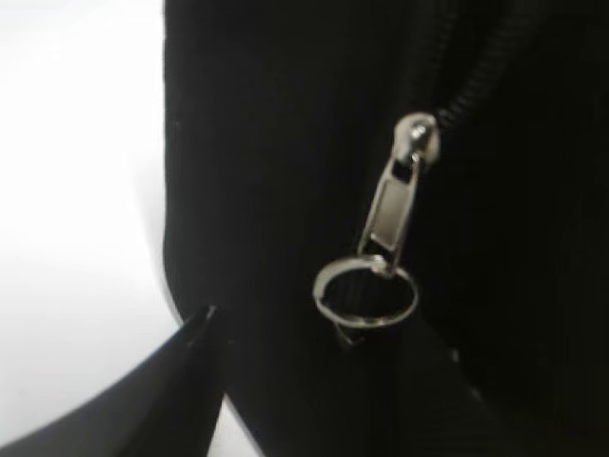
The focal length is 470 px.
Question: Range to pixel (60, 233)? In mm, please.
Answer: Roughly 171 mm.

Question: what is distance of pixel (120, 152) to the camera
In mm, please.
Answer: Roughly 200 mm.

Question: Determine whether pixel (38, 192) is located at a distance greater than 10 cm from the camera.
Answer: Yep.

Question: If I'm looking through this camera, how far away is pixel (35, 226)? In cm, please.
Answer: Roughly 17.1 cm.

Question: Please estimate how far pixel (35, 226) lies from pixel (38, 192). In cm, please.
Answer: Roughly 1.6 cm.

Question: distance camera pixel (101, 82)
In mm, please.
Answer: Roughly 227 mm.

